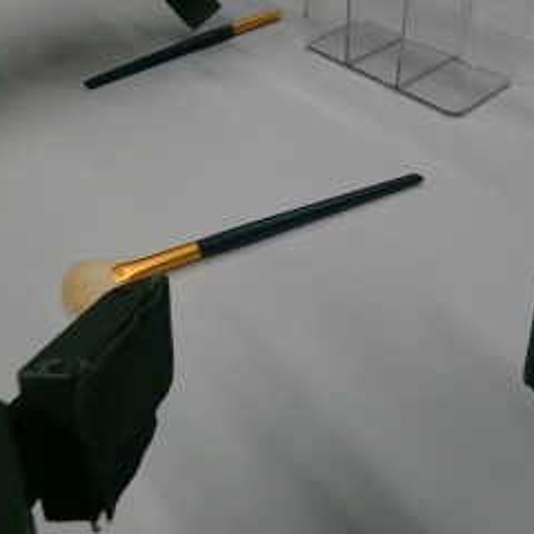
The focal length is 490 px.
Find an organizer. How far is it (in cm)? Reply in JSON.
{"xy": [439, 47], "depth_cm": 25.5}
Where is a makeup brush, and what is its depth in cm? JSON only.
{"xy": [92, 277], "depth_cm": 19.2}
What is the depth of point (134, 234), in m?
0.218
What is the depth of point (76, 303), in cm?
18.9
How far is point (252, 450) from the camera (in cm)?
15.2
